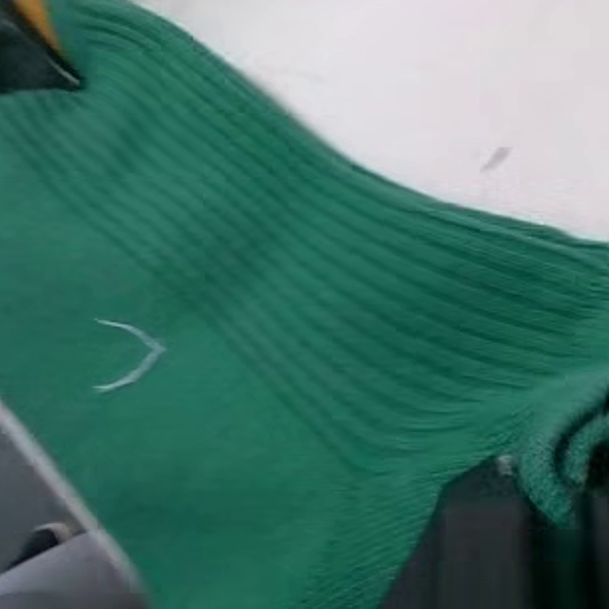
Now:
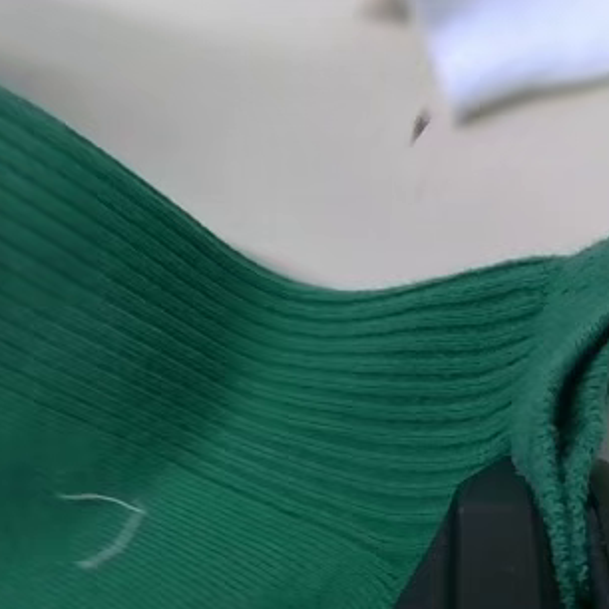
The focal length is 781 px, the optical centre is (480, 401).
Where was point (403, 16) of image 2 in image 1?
out of view
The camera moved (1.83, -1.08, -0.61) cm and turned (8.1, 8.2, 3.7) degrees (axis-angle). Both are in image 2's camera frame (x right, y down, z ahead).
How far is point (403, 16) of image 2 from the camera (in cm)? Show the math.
Match in image 1: out of view, so can't triangulate
Depth ≈ 17.6 cm
